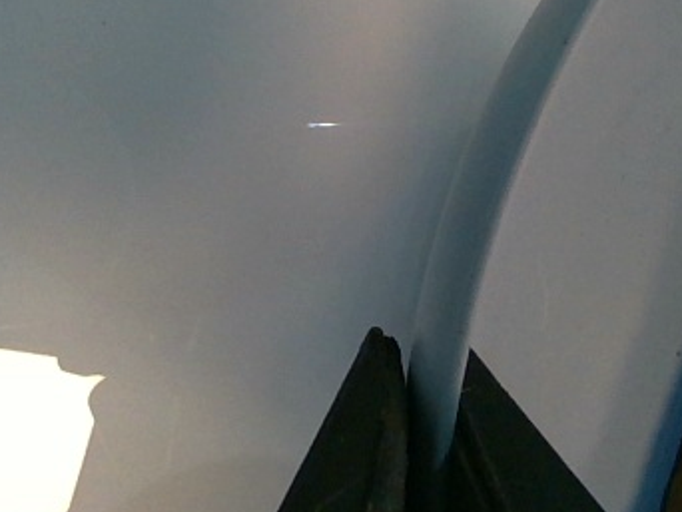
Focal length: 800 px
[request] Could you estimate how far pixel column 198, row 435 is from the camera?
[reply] around 382 millimeters
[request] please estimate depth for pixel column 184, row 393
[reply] around 377 millimeters
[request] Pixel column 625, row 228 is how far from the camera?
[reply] around 128 millimeters
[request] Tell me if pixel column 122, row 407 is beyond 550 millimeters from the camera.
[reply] no
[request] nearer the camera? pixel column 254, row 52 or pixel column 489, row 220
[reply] pixel column 489, row 220
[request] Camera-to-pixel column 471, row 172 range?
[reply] around 89 millimeters
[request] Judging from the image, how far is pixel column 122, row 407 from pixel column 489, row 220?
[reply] around 303 millimeters
